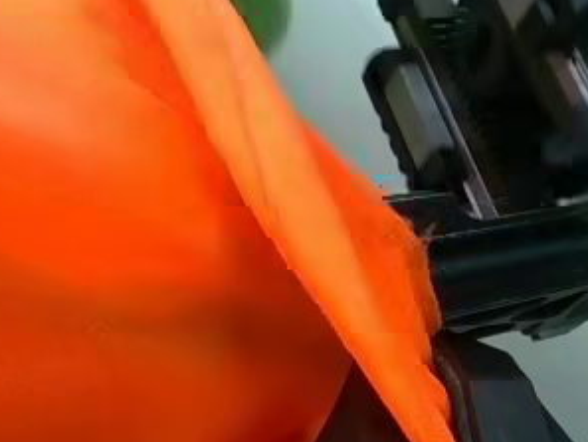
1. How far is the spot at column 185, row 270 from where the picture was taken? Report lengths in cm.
The spot at column 185, row 270 sits about 8.6 centimetres away.
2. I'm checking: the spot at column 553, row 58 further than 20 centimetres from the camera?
No
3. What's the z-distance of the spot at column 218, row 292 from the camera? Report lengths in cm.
It's roughly 8.7 centimetres from the lens.
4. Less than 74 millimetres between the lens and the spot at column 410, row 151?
No
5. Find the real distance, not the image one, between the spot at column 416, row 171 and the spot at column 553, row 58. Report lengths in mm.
It's about 33 millimetres.
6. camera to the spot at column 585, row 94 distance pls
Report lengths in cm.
That's 10.8 centimetres.
